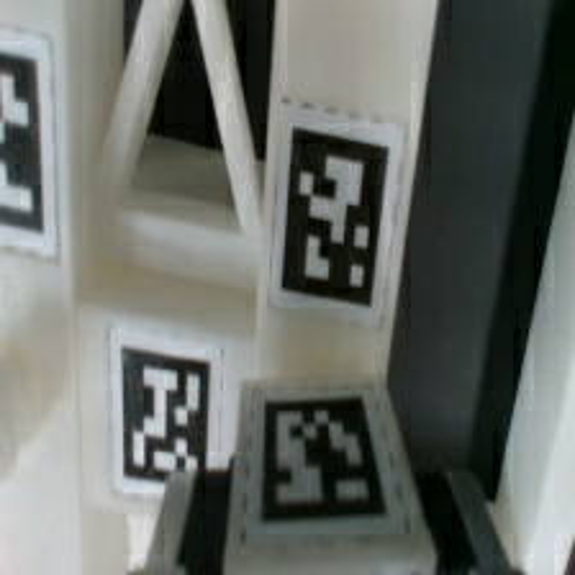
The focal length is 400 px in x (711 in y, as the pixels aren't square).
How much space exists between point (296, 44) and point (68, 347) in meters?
0.06

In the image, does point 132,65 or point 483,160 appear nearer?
point 132,65

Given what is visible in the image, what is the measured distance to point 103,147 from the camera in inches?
3.31

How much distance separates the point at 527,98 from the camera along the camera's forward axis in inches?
6.86

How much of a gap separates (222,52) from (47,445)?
0.06 m

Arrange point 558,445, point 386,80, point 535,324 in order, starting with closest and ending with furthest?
point 386,80 → point 558,445 → point 535,324

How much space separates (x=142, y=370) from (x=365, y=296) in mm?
47

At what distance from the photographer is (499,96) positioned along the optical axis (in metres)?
0.17

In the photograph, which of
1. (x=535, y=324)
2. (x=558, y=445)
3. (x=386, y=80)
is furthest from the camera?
(x=535, y=324)

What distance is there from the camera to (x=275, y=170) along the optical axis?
7.6cm

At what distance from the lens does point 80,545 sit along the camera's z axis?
9.4 cm

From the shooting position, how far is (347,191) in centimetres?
7.7

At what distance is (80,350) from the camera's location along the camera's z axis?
0.09 m

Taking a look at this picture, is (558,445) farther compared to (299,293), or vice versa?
(558,445)

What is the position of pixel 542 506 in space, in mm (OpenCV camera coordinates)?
(108, 54, 174)

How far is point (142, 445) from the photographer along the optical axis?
0.09 meters

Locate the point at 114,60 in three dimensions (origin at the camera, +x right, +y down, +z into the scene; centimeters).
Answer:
(-4.0, -2.8, 9.1)

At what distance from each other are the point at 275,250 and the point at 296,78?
0.061ft

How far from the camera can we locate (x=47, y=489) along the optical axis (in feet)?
0.30

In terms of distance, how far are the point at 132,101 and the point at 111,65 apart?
0.044ft

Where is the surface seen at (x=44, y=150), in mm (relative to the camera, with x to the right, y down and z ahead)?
(-46, -14, 76)

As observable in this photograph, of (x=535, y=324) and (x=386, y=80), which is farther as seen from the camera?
(x=535, y=324)
